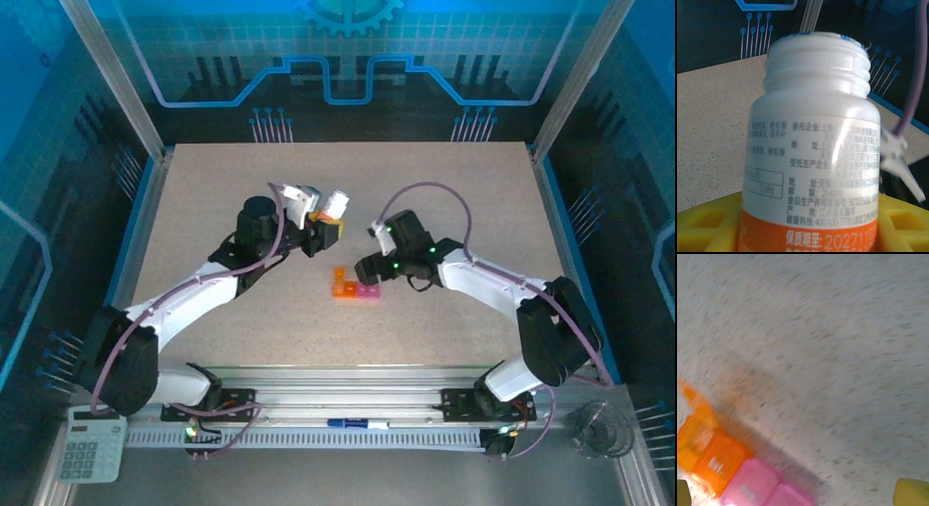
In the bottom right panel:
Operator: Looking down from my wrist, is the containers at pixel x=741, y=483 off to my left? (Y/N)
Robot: Y
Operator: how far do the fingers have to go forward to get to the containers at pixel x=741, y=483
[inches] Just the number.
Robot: 2.1
